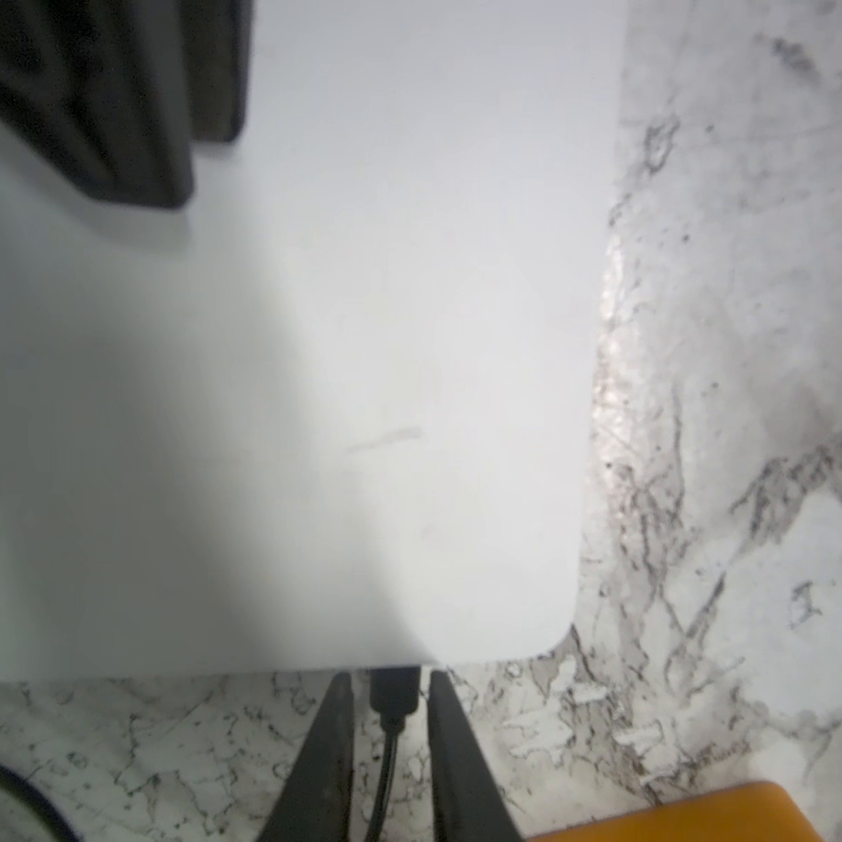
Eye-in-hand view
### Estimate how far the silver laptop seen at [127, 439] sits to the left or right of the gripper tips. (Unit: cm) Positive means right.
-4.0

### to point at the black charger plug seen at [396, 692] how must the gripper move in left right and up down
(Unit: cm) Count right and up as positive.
[0.3, 0.0]

